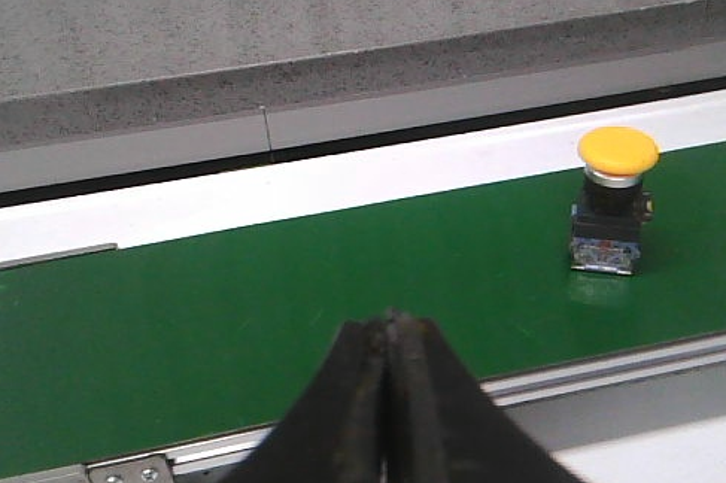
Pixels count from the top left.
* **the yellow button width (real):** 1.5 inches
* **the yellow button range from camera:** 14.6 inches
